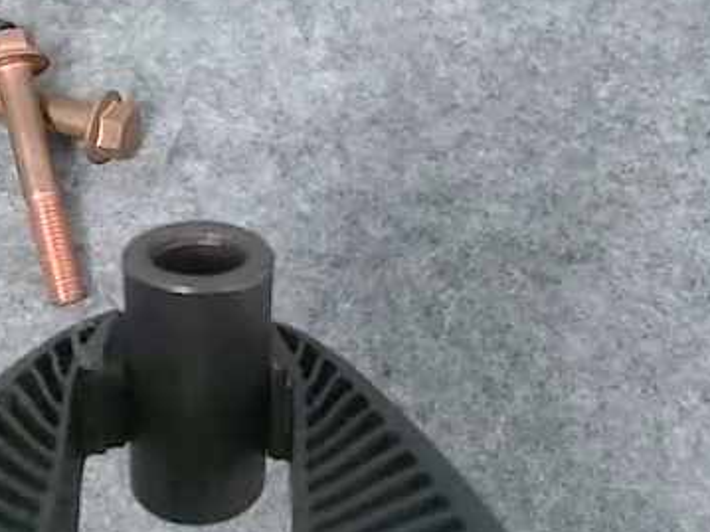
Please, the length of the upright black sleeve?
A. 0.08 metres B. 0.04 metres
B
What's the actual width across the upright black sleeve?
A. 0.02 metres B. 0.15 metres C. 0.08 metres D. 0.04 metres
A
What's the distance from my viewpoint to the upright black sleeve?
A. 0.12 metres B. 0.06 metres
A
